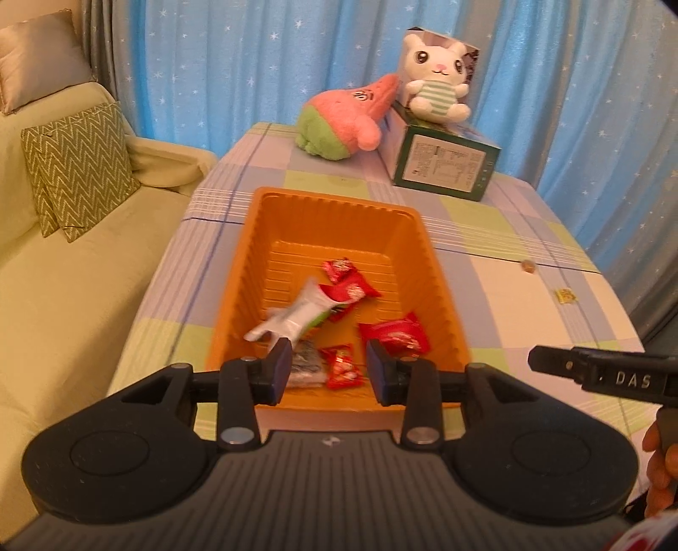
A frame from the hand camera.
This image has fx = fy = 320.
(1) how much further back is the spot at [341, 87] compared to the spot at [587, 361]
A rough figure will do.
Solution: 725 mm
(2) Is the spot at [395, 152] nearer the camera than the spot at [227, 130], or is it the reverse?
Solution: the spot at [395, 152]
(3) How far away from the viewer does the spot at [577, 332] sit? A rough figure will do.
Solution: 382 mm
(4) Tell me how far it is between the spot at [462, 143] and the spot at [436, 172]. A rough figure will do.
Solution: 79 mm
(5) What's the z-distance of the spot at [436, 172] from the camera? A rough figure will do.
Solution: 567 mm
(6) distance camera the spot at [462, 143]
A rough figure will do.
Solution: 526 mm
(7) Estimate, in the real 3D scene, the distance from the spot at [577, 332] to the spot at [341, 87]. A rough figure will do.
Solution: 887 mm
